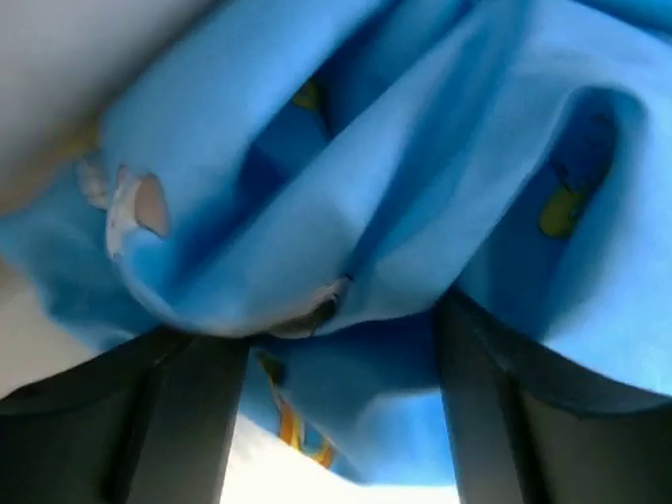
The spot at pixel 112,427 sits 0.070 m from the camera.
The spot at pixel 525,408 is at a depth of 0.068 m.
distance from the spot at pixel 492,101 to the spot at pixel 6,262 is roughly 0.111 m
In camera coordinates, the spot at pixel 492,101 has a depth of 0.105 m.
The spot at pixel 480,404 is at a depth of 0.093 m.
From the viewpoint of this photo, the spot at pixel 6,262 is 0.120 m away.
The spot at pixel 564,368 lies at roughly 0.083 m from the camera.
